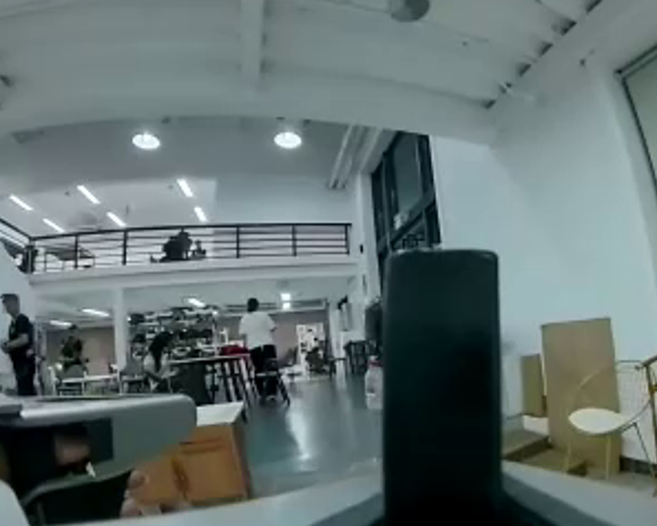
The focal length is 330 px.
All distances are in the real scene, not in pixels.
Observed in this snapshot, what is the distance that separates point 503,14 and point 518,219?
149.3 cm

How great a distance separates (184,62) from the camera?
6.979 ft

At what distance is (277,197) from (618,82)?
18.037ft

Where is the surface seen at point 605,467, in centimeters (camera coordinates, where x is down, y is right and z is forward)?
(124.4, 153.0, 128.3)

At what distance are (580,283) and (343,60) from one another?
2.193 m

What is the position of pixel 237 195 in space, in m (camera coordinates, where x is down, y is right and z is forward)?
(-1.180, -1.626, 6.207)

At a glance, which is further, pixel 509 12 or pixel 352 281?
pixel 352 281

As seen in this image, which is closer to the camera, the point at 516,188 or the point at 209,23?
the point at 209,23

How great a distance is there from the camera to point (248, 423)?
3.533m

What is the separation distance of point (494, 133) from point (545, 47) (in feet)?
2.839

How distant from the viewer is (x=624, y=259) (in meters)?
1.348

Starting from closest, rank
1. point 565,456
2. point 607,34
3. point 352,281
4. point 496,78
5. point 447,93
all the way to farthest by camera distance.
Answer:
point 607,34 → point 565,456 → point 496,78 → point 447,93 → point 352,281

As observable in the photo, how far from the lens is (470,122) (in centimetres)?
251.7

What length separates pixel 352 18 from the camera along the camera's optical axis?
6.019 feet

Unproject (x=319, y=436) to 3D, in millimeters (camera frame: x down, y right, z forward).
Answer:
(1449, -146, 2705)

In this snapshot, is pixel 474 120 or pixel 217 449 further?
pixel 474 120

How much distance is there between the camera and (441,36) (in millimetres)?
1890

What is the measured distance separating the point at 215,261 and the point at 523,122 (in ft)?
17.428

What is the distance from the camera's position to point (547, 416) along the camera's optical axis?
184.5 centimetres

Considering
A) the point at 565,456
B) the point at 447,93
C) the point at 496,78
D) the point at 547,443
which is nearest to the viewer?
the point at 565,456

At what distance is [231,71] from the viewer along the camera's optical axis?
217.8 cm

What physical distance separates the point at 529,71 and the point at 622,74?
695mm

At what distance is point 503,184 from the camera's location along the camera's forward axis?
2502 millimetres
